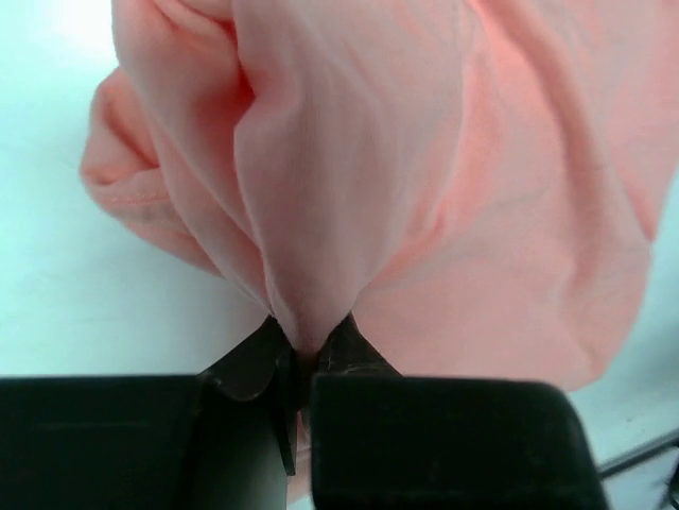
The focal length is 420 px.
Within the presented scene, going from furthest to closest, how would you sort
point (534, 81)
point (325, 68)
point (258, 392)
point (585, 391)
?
point (585, 391), point (534, 81), point (325, 68), point (258, 392)

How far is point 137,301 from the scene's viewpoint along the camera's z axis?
0.599 ft

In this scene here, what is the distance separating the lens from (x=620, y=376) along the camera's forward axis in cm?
29.3

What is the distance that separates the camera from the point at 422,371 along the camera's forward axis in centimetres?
20.2

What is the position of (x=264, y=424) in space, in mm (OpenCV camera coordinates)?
(-9, 23, 58)

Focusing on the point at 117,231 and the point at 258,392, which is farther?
the point at 117,231

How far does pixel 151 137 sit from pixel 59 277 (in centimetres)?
9.6

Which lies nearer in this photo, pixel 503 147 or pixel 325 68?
pixel 325 68

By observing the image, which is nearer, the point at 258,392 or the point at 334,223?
the point at 258,392

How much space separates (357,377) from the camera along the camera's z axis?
1.37 inches

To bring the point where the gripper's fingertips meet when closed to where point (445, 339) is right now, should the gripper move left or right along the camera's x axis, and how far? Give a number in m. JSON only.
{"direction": "right", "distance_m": 0.058}

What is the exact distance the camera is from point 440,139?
0.145 metres

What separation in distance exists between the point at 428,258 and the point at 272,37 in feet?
0.334

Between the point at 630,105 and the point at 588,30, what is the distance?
44 millimetres

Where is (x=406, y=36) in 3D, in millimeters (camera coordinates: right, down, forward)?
(22, -66, 122)

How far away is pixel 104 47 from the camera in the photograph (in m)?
0.141

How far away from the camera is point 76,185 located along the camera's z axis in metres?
0.157

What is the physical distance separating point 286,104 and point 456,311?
0.128 m

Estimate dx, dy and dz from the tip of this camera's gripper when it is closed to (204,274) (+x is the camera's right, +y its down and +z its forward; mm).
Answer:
(-51, -10, 35)

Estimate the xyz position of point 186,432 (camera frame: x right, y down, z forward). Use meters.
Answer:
(-0.013, 0.016, 0.037)

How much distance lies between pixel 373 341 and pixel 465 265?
0.051m

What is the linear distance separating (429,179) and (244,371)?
98 millimetres

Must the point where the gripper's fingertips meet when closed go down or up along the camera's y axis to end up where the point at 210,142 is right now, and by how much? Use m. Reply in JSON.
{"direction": "up", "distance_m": 0.045}

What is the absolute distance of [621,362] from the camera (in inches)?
11.29

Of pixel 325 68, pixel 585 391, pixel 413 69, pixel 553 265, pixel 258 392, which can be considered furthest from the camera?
pixel 585 391

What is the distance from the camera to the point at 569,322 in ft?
0.726

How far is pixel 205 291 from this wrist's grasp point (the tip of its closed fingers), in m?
0.065
